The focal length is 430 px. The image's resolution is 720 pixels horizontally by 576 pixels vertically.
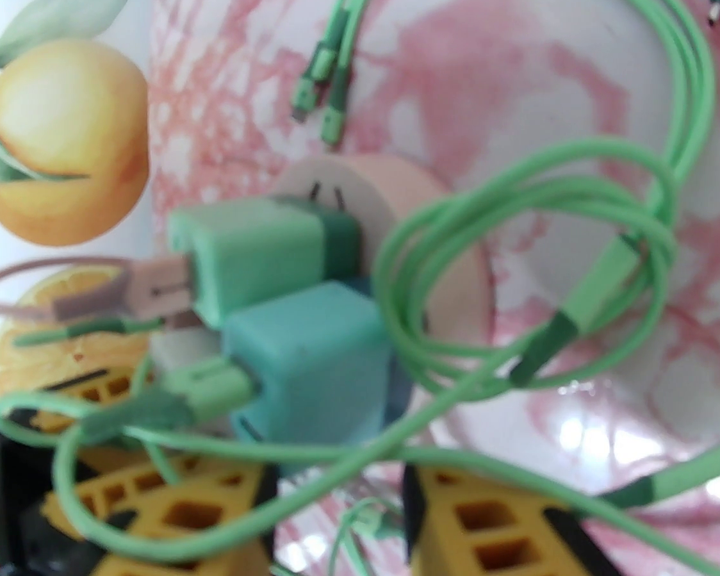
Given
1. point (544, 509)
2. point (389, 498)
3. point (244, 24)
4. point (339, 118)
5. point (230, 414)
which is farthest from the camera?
point (244, 24)

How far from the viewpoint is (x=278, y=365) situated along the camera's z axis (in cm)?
8.2

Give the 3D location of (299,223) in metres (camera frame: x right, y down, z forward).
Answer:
(-0.016, -0.017, 0.114)

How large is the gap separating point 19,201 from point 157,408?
511 millimetres

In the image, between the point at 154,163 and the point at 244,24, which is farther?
the point at 154,163

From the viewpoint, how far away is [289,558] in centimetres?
33.6

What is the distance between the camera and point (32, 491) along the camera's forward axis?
0.327ft

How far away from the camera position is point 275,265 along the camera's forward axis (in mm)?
107

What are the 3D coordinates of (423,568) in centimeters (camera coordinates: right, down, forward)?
(1.3, 5.5, 6.9)

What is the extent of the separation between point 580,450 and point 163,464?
0.376 feet

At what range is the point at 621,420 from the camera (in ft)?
0.314

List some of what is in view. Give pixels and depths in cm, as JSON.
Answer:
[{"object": "green plug", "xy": [257, 263], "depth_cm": 10.4}, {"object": "round pinkish socket", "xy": [372, 179], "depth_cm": 12.2}, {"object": "teal plug", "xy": [308, 359], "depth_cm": 8.5}]

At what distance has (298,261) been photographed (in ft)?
0.366

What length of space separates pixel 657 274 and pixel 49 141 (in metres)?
0.582

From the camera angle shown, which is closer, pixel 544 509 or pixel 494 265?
pixel 544 509

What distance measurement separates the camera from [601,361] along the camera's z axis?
91 mm

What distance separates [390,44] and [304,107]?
0.052 m

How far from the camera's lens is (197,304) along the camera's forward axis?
105 mm
